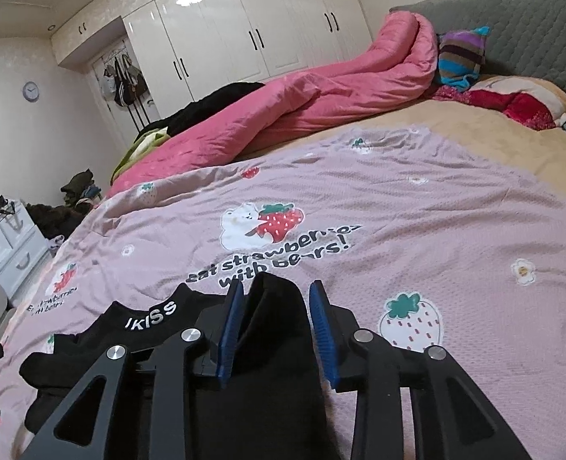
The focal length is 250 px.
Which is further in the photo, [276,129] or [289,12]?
[289,12]

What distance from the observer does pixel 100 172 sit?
7.658ft

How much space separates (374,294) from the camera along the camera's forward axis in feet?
0.79

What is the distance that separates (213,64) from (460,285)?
102.66 inches

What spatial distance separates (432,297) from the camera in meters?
0.21

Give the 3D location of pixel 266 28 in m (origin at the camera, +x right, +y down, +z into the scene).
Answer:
(-0.148, -1.957, 1.872)

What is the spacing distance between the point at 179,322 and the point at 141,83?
10.392 feet

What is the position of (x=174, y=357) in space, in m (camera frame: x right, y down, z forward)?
(-0.033, 0.040, 0.066)

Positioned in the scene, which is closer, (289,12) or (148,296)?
(148,296)

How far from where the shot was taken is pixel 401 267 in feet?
0.82

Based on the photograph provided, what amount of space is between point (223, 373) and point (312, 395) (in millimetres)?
113

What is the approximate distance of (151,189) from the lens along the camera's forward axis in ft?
1.99

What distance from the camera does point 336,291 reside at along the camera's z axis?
0.850 ft

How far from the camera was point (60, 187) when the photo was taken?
166.2cm

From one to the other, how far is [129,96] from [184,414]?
11.158ft

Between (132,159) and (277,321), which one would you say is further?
(132,159)

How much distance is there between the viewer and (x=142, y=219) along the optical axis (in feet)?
1.82
